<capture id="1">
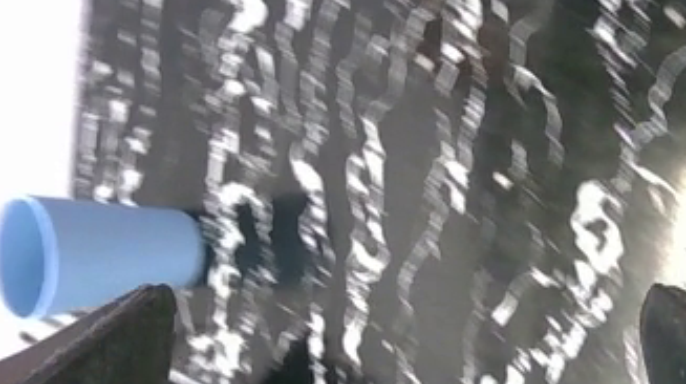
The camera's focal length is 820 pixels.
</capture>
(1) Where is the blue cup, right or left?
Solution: left
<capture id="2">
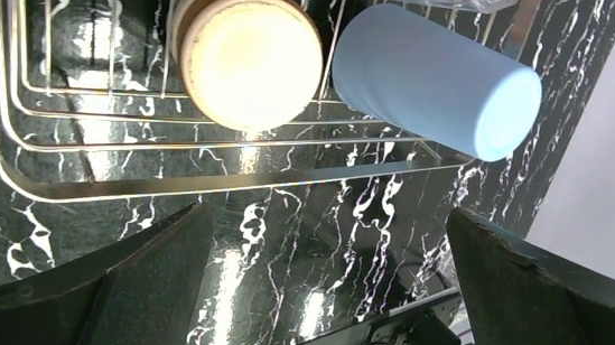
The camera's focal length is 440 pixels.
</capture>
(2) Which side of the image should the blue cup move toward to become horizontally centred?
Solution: left
